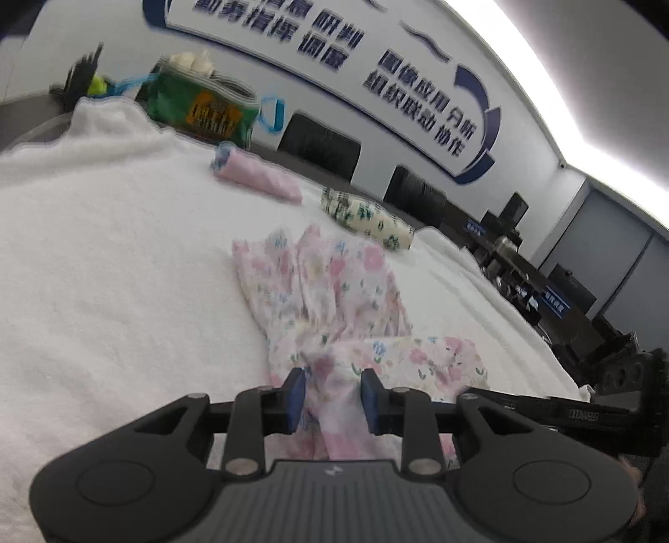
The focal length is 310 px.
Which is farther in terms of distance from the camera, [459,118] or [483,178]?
[483,178]

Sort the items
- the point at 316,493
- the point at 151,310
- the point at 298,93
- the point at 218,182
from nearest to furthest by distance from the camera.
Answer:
1. the point at 316,493
2. the point at 151,310
3. the point at 218,182
4. the point at 298,93

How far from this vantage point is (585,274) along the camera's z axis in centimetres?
317.7

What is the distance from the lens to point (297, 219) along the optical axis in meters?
0.458

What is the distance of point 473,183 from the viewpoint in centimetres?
329.4

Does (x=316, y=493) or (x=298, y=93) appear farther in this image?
(x=298, y=93)

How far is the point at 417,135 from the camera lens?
2736 millimetres

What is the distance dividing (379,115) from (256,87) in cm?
116.2

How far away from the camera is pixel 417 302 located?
447mm

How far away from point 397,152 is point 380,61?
3.191ft

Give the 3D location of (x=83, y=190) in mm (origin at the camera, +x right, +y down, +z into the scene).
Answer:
(-250, -112, 219)

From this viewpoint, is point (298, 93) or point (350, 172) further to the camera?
point (298, 93)

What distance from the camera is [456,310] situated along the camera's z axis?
524mm

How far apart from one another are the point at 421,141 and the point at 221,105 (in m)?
2.788

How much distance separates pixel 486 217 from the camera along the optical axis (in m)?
3.050

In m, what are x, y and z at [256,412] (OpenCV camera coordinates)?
(-0.023, 0.032, 0.086)

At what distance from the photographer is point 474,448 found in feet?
0.221

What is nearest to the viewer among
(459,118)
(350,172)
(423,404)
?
(423,404)

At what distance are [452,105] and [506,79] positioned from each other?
0.884 meters

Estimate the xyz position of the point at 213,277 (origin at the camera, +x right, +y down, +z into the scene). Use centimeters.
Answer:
(-9.8, -2.1, 23.7)

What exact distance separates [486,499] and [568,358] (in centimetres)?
103.4

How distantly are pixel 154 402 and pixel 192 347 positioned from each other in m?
0.048

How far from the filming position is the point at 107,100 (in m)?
0.293
